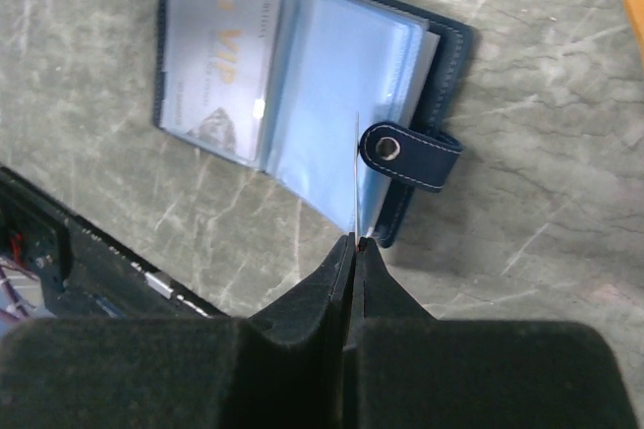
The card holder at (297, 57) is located 9.7 centimeters from the end effector's fingertips.
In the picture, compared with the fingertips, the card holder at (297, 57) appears higher.
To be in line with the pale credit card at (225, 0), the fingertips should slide 6.3 centimeters left.
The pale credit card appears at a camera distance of 19.7 centimeters.
